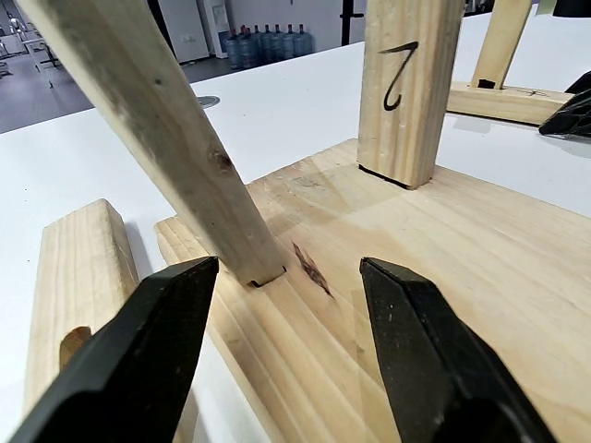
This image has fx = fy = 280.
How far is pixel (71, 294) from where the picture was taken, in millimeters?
114
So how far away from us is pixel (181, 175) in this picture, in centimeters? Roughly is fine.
8
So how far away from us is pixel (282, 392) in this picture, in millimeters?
83
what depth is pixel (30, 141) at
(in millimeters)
328
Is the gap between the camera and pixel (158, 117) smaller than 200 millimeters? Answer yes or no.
Yes.
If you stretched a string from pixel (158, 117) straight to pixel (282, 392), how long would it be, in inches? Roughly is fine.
3
